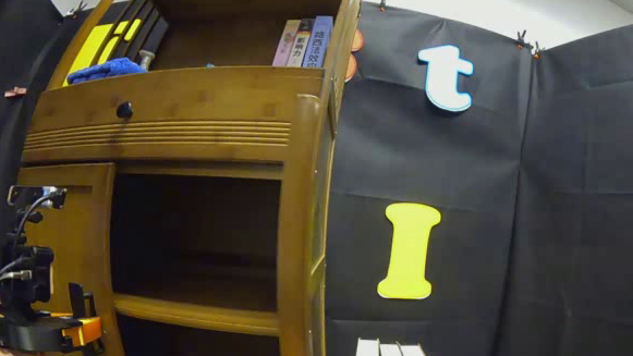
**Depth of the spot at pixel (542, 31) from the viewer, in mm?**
1269 mm

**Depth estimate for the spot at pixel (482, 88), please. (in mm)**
1129 mm

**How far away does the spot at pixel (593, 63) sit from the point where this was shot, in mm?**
846 mm

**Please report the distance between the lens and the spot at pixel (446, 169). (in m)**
1.073 m

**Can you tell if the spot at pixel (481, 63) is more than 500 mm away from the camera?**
yes

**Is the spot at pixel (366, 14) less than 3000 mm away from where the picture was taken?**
yes

